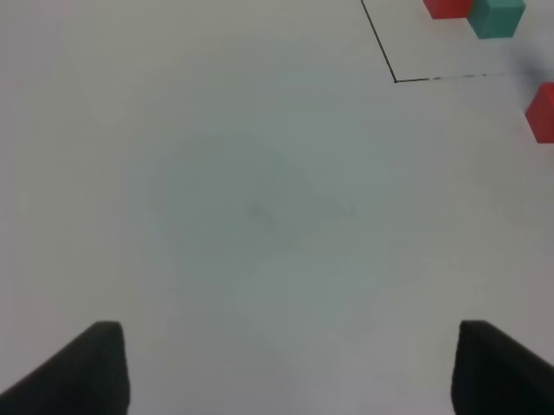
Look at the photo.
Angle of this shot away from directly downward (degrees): 38
